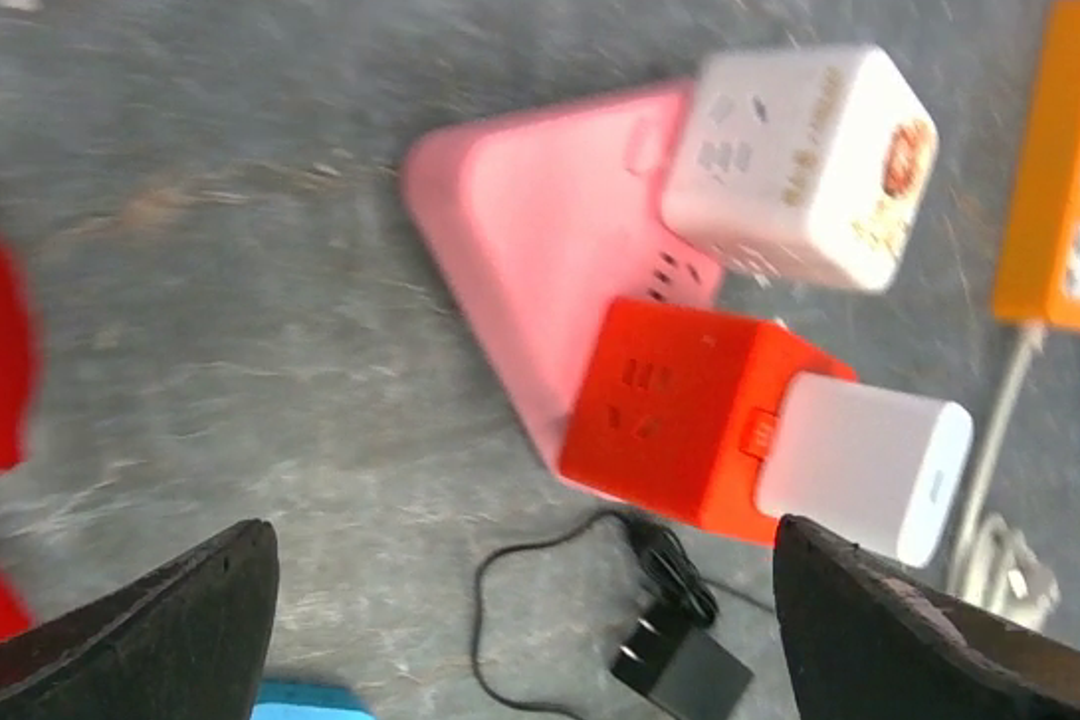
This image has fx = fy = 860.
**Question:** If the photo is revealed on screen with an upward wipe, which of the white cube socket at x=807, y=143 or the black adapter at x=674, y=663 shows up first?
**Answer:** the black adapter

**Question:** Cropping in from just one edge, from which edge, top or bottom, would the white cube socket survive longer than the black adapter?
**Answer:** bottom

